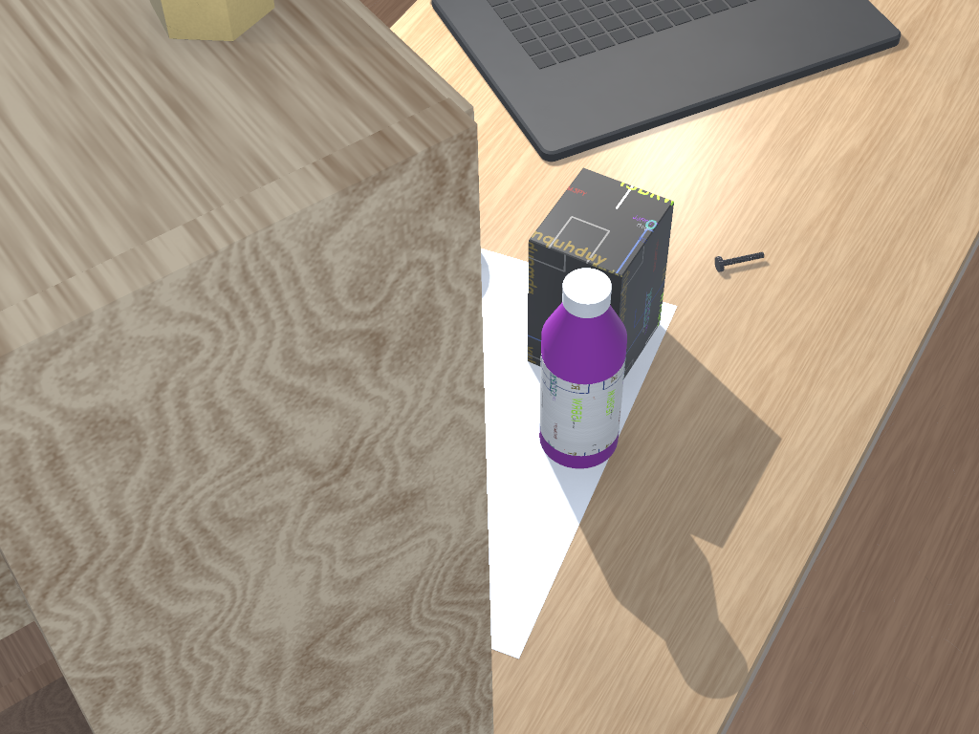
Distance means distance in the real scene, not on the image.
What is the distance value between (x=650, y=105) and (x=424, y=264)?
0.83 meters

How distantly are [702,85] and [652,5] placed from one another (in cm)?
11.3

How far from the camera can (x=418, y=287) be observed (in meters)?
0.43

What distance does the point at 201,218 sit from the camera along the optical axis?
0.38m

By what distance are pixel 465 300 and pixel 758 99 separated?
854 millimetres

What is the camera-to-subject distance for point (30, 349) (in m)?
0.35

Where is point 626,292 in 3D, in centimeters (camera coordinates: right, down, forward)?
(9.0, -4.9, 96.9)

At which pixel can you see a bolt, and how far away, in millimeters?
[736, 260], 1115 millimeters

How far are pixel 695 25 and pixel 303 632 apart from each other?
897 mm

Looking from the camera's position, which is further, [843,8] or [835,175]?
[843,8]

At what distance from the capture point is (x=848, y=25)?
4.212ft

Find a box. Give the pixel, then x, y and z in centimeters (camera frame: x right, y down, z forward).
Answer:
(607, 245), at (7.7, -8.0, 96.2)

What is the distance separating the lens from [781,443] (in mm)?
1016

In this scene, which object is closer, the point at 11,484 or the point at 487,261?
the point at 11,484

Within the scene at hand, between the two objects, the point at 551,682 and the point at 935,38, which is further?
the point at 935,38

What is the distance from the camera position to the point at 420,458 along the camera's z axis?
490mm

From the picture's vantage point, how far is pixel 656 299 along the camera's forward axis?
1.05 meters

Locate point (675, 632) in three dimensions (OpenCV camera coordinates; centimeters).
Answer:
(11.7, 16.7, 92.5)

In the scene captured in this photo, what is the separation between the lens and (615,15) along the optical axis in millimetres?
1295
